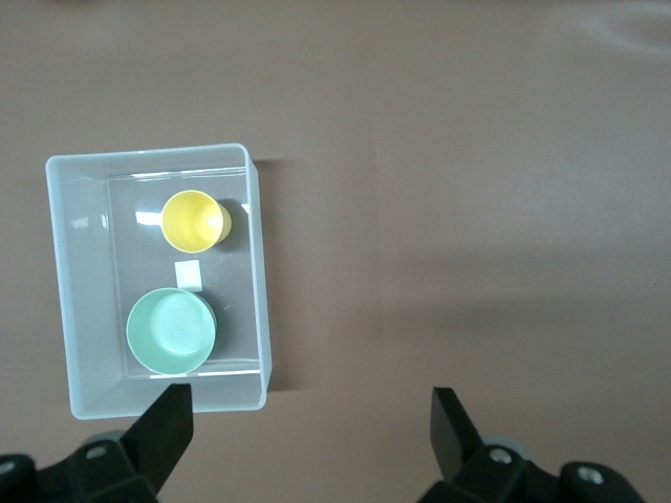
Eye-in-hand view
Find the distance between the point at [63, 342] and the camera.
59.2 centimetres
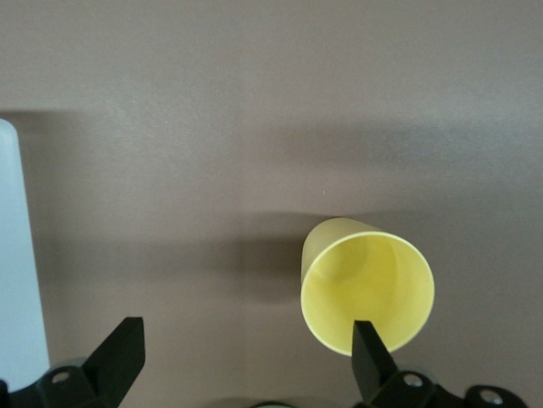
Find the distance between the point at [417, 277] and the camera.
22.0 centimetres
